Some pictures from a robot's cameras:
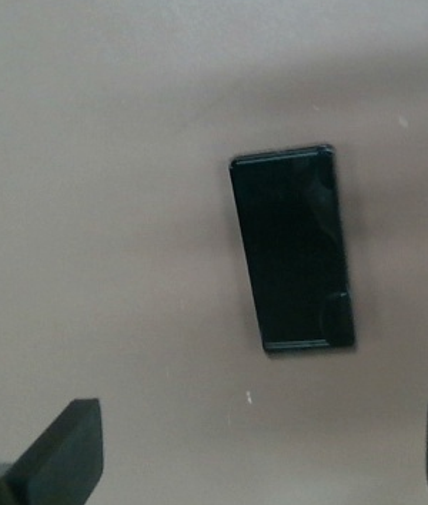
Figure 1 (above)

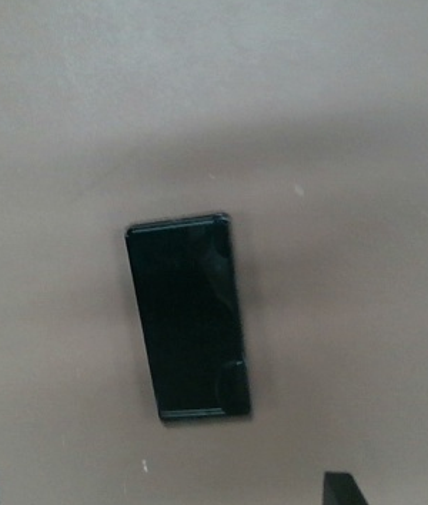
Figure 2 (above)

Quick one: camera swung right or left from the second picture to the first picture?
Left.

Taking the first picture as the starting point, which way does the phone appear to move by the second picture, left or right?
Left.

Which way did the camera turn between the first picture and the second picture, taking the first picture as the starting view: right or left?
Right.

